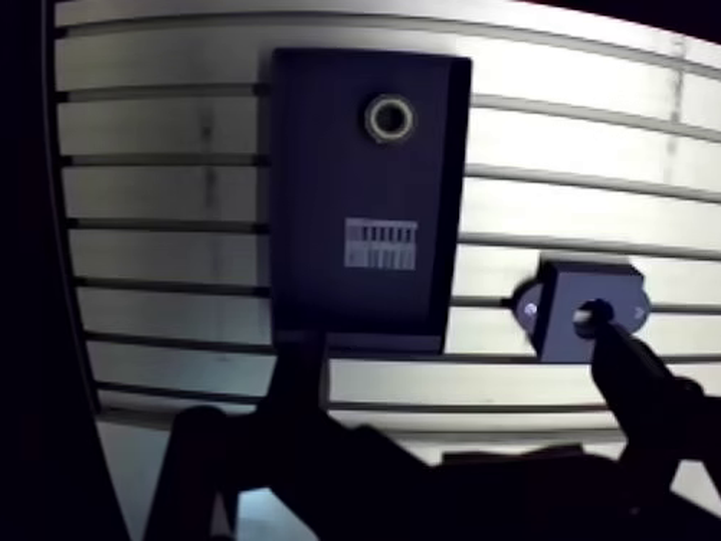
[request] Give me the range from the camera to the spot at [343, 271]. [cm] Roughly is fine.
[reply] 40 centimeters
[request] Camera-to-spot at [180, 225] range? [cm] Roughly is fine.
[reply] 40 centimeters
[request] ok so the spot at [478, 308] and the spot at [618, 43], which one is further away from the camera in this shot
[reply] the spot at [478, 308]
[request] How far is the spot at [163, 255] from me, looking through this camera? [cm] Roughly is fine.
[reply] 40 centimeters
